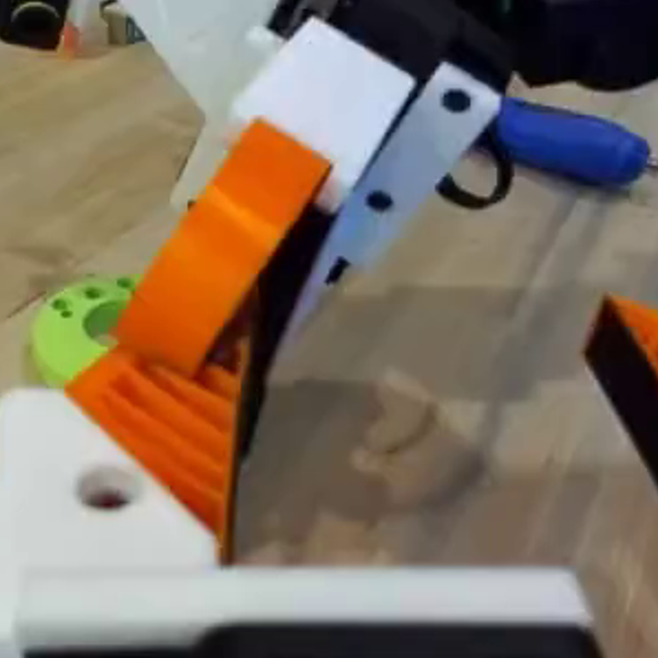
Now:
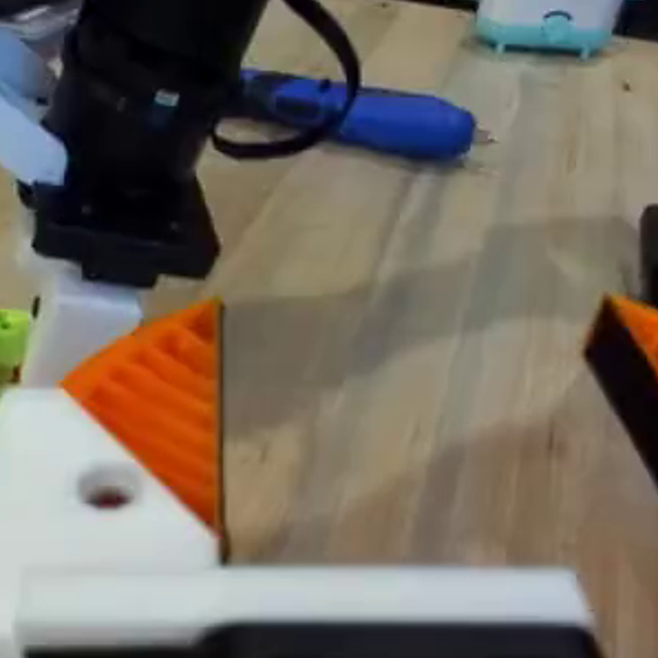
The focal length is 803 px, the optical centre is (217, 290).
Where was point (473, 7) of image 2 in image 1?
hidden
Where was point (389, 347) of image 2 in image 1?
[530, 368]
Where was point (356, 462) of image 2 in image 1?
[484, 477]
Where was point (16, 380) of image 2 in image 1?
hidden
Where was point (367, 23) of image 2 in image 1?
hidden
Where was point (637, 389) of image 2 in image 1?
on the gripper
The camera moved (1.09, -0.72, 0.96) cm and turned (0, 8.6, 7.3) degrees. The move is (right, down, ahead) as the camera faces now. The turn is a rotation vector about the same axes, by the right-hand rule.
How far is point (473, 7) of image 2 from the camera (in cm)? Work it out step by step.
Match in image 1: hidden, so can't triangulate
Estimated depth ≈ 175.5 cm
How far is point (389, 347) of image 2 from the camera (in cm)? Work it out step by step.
Match in image 1: (530, 368)
Lens distortion: small
Corrected for the turn = (530, 368) rotated by (0, -8.6, -7.3) degrees = (405, 333)
Parallax in x = 405 − 389 = 16 px
Pixels from centre = 405 − 217 = 188 px
Depth = (focal length × move right − pixels from centre × move ahead) ÷ parallax = (803 × 1.09 − 188 × 0.96) ÷ 16 = (875.27 − 180.48) ÷ 16 = 694.79 ÷ 16 = 43.4 cm
